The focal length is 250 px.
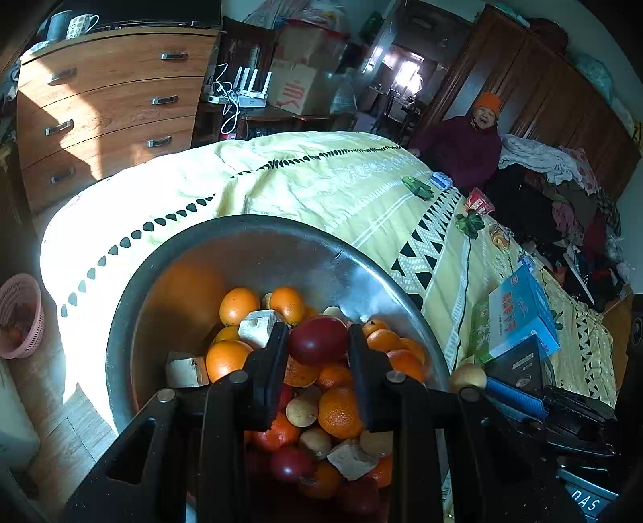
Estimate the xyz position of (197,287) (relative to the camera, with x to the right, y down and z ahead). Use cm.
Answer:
(-9.7, 1.5, 17.7)

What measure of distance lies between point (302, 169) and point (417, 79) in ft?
15.244

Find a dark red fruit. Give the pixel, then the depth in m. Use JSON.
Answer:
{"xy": [318, 340], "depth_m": 0.110}

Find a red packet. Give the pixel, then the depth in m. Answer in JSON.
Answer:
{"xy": [480, 203], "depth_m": 0.848}

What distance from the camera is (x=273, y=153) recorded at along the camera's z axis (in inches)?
19.64

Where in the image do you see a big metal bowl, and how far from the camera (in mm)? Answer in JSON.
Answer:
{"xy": [281, 250], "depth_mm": 236}

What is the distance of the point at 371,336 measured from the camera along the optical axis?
0.218m

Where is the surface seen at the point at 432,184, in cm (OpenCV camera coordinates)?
(46.4, -35.0, 91.2)

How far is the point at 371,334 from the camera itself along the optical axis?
0.220 m

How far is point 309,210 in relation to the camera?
418mm

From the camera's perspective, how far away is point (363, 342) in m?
0.101

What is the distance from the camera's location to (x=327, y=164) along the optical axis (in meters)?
0.573

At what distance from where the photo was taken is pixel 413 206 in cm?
62.1

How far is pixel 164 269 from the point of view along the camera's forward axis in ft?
0.461

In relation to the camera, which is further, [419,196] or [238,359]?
[419,196]

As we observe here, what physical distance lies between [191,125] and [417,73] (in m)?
4.466

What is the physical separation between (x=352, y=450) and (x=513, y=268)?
1.008 m

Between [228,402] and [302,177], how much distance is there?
47.7 centimetres

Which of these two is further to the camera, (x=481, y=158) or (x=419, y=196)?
(x=481, y=158)

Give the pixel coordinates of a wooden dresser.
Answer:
(109, 101)

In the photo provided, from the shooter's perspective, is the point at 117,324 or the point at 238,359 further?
the point at 238,359

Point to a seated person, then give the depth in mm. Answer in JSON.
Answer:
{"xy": [466, 141], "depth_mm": 1239}

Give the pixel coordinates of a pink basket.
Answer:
[20,318]
